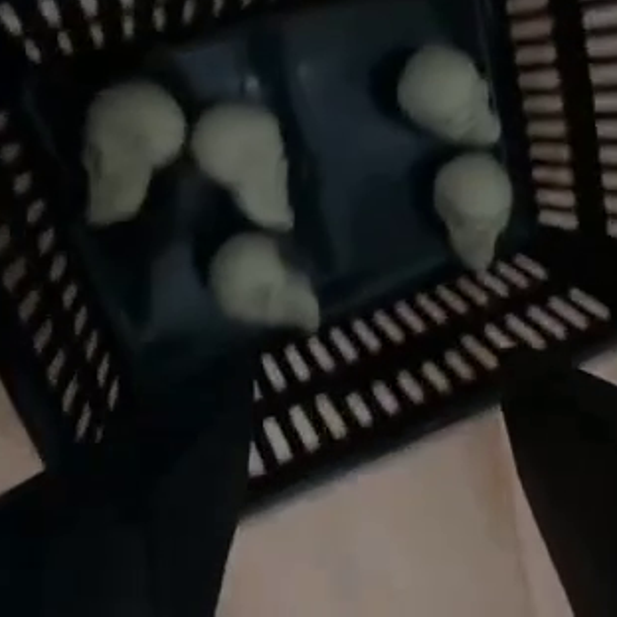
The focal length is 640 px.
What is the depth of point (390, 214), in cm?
18.4
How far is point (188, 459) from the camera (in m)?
0.070
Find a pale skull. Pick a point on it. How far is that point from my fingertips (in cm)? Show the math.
Where the fingertips would meet: pixel (389, 379), depth ≈ 11.0 cm
Pale skull: pixel (441, 89), depth ≈ 16.3 cm
Forward = object depth − fingertip depth = 16.3 − 11.0 = 5.3 cm
Right of the fingertips ≈ 1.8 cm
Down from the fingertips ≈ -6.4 cm
Straight-line distance = √(forward² + right² + down²) = √(5.3² + 1.8² + (-6.4)²) = 8.5 cm
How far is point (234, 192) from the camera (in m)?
0.155
